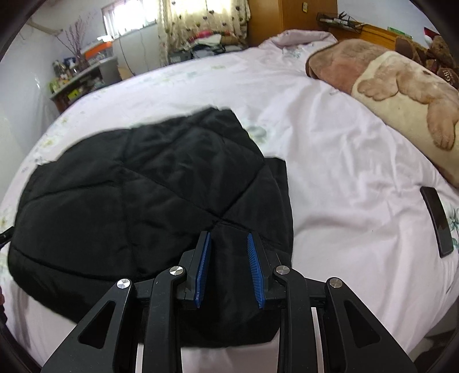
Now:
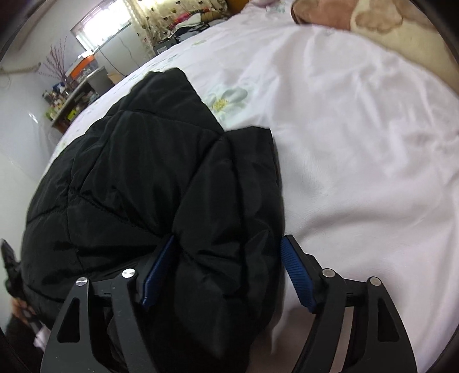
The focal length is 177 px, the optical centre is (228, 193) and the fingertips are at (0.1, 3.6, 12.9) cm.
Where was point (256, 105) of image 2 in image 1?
[274, 144]
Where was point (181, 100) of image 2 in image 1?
[238, 132]
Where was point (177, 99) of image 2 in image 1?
[235, 131]
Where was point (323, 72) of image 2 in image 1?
[321, 129]
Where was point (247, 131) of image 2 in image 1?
[272, 160]
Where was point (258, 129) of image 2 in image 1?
[278, 160]
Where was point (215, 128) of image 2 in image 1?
[261, 156]
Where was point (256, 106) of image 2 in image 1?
[273, 145]
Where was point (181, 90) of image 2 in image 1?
[238, 126]
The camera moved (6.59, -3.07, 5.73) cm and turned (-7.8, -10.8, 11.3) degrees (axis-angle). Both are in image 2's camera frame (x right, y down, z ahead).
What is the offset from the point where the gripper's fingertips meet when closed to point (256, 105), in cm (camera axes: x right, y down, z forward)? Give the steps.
Same point in image 1: (274, 144)
Lens distortion: large, but it has little effect on this depth
Without the rotation = (274, 144) rotated by (7.8, 10.8, -11.3) degrees = (301, 100)
Shift in x = 301 - 256 = 45 px
Pixels from centre = 301 - 228 = 73 px
Depth = (focal length * move right - pixels from centre * move ahead) / shift = (177 * 6.59 - 73 * 5.73) / 45 = (1166.43 - 418.29) / 45 = 748.14 / 45 = 16.6 cm
Right of the camera: about 3.0 cm
Down from the camera: about -9.1 cm
Offset = (right, down, depth) - fingertips = (3.0, -9.1, 16.6) - (0.1, 3.6, 12.9) = (2.9, -12.7, 3.7) cm
Is that point where the fingertips would close? no
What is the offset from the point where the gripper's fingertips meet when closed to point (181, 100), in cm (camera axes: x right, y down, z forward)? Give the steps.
Same point in image 1: (238, 132)
Lens distortion: too large to triangulate
Depth: about 13.7 cm
Right of the camera: about -4.1 cm
Down from the camera: about -8.2 cm
Offset = (right, down, depth) - fingertips = (-4.1, -8.2, 13.7) - (0.1, 3.6, 12.9) = (-4.2, -11.8, 0.8) cm
Is that point where the fingertips would close? no
